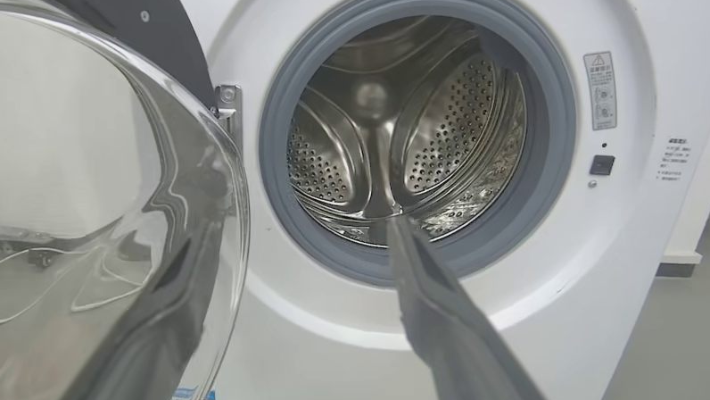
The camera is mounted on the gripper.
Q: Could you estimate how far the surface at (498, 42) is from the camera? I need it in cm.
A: 47.7 centimetres
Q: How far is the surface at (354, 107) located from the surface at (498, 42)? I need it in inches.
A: 15.7 inches
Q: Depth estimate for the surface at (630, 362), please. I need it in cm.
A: 92.5 centimetres
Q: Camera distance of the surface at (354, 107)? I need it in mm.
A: 846 millimetres
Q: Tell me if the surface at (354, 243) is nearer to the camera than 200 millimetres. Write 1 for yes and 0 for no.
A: 0
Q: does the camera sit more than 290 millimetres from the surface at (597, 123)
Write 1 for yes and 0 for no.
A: 1
